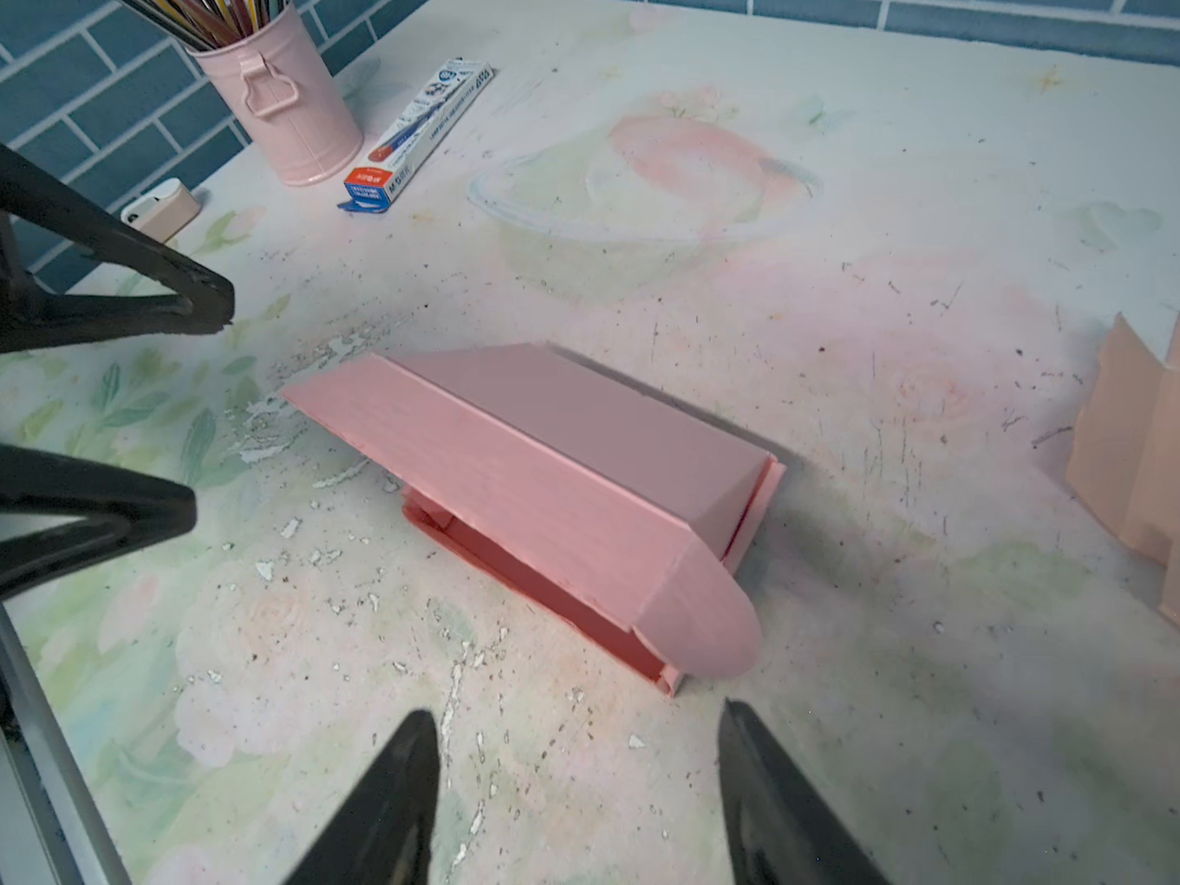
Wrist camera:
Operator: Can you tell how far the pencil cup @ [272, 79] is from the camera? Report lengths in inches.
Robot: 17.9 inches.
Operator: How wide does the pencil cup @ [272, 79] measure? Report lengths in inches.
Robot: 3.4 inches.
